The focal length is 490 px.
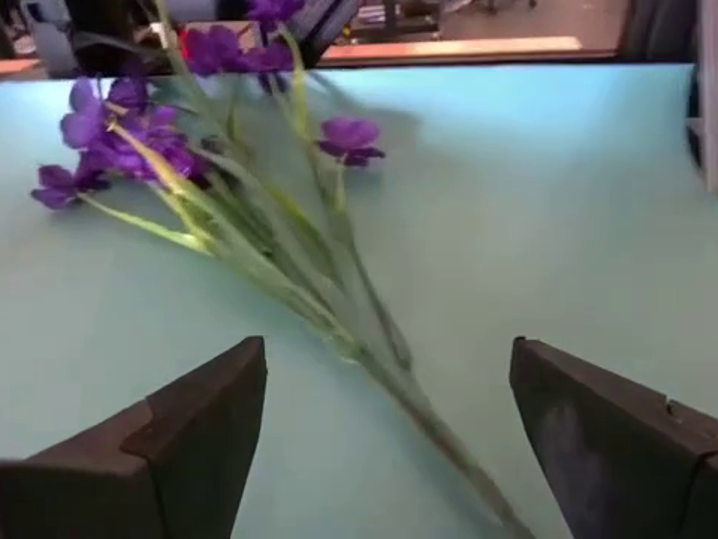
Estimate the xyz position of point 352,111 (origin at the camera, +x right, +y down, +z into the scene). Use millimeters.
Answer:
(-4, -89, 273)

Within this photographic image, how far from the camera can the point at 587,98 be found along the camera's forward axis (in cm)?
26.2

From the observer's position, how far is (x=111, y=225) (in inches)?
9.14

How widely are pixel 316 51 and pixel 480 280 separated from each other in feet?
0.595

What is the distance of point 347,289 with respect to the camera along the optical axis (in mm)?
176

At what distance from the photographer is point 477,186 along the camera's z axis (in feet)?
0.789

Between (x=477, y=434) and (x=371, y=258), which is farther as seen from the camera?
(x=371, y=258)

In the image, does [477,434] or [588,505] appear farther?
[477,434]

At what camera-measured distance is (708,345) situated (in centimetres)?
15.7

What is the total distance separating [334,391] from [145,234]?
13.0cm

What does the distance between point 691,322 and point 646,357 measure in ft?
0.084

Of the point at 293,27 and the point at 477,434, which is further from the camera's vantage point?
the point at 293,27

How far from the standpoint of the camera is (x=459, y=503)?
0.396 ft

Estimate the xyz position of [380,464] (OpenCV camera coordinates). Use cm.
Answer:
(0.6, 5.3, 13.0)

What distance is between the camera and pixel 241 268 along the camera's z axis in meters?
0.191

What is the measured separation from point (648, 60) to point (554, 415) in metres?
0.260

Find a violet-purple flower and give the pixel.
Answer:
[189,157]

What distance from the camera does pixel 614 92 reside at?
0.846 ft
